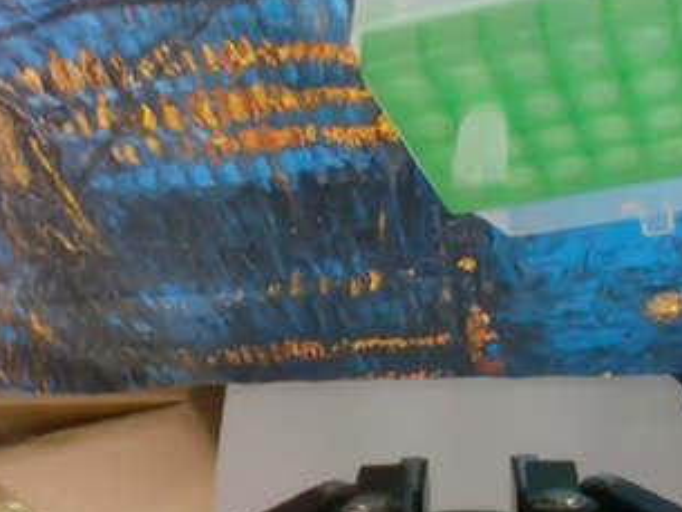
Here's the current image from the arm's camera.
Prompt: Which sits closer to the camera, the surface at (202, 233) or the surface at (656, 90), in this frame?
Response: the surface at (656, 90)

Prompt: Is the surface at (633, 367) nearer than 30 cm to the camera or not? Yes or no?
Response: no

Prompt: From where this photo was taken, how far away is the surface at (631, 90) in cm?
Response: 27.4 cm

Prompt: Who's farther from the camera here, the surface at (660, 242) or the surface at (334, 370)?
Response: the surface at (334, 370)

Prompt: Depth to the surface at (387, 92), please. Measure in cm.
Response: 28.1 cm

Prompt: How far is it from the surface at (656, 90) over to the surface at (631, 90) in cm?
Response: 0.7 cm

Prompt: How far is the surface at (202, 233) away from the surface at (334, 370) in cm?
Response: 23.1 cm

